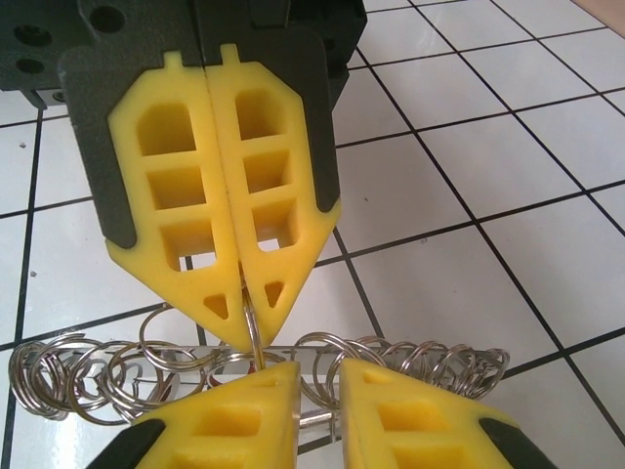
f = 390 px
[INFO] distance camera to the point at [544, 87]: 37cm.
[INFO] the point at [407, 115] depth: 34cm.
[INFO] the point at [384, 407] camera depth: 7cm.
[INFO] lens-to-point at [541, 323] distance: 24cm.
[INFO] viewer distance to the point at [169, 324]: 23cm.
